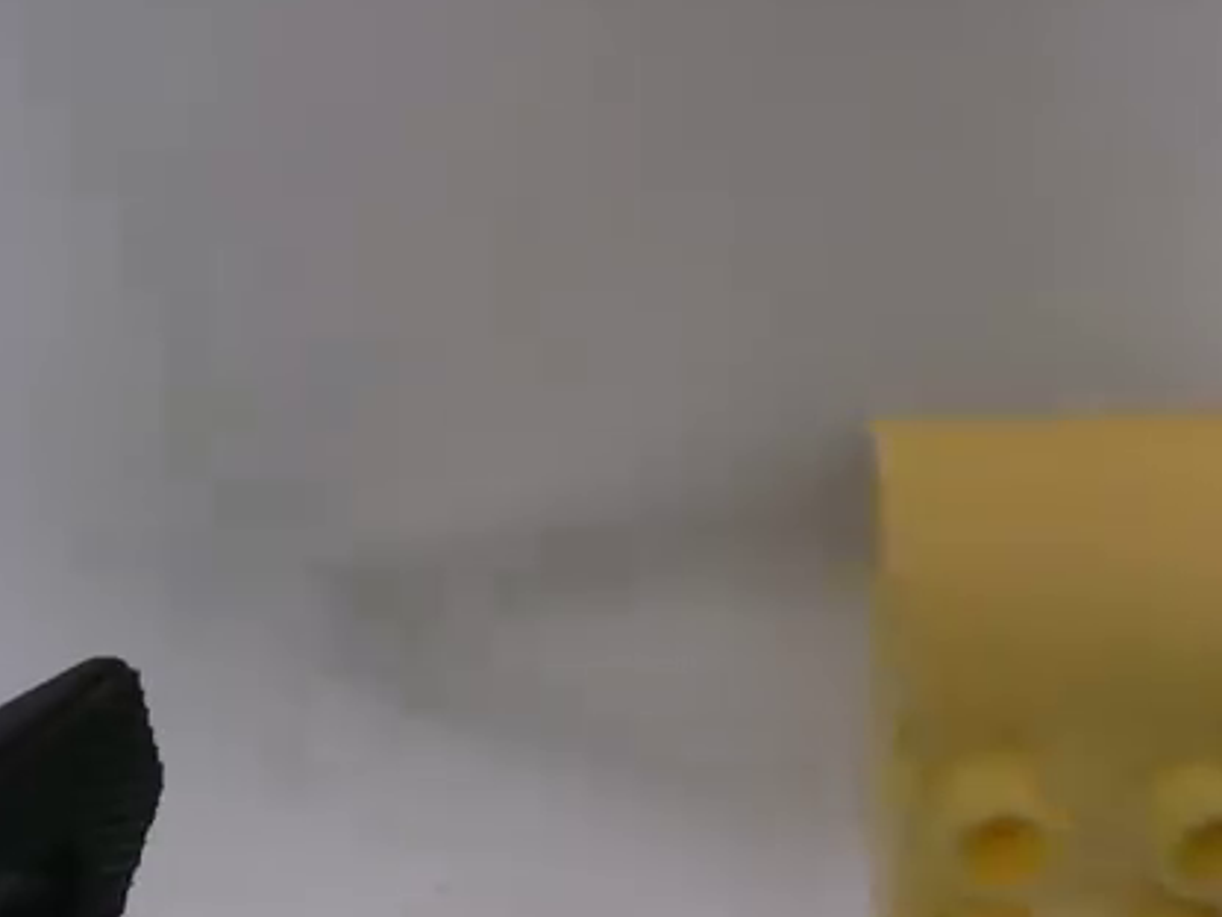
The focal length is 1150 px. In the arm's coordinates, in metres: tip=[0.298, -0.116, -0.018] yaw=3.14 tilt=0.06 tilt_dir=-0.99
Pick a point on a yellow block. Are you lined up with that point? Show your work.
Yellow block: at (1094, 645)
Where the gripper would land: (717, 602)
Gap right in the picture ≈ 0.028 m
Gap up in the picture ≈ 0.013 m, after correcting for the viewing angle (in raw pixels, the point is below the landing spot)
Picture right, in the arm's axes = (cos(yaw), sin(yaw)) = (cos(3.14), sin(3.14)) = (-1.000, 0.002)
Picture up, in the arm's axes = (-sin(yaw), cos(yaw)) = (-0.002, -1.000)
Move = gap right × picture right + gap up × picture up = 0.028 × (-1.000, 0.002) + 0.013 × (-0.002, -1.000) = (-0.028, -0.013) m
Goal = tip + move = (0.298, -0.116) + (-0.028, -0.013) = (0.270, -0.129) m
Length of the move = √((-0.028)² + (-0.013)²) = 0.031 m
Lined up (within 0.02 m)? 0.031 ≥ 0.02, so no
